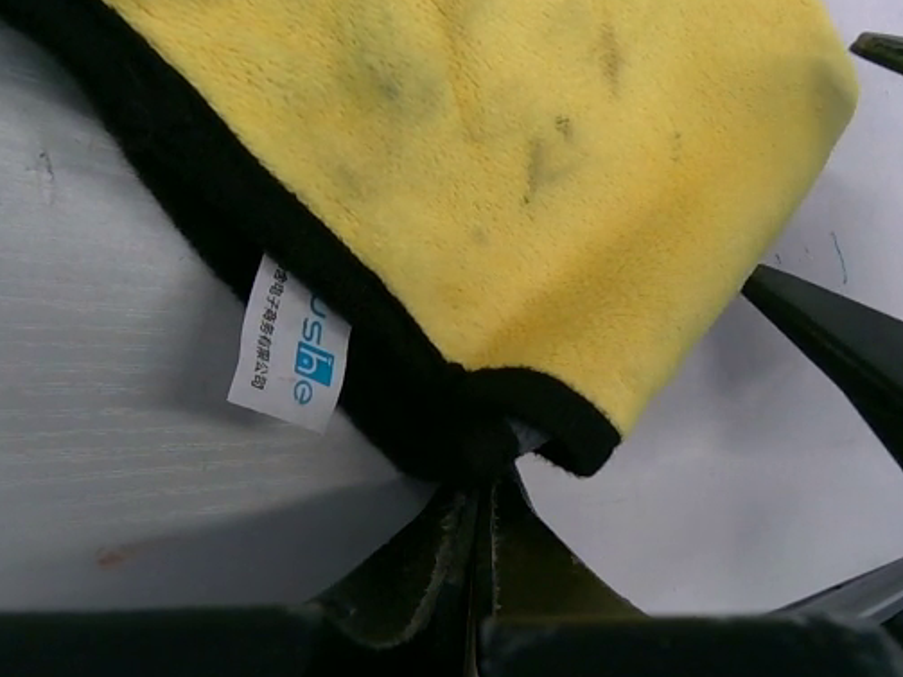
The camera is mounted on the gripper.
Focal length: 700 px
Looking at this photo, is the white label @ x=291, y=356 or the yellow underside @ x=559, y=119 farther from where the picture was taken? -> The yellow underside
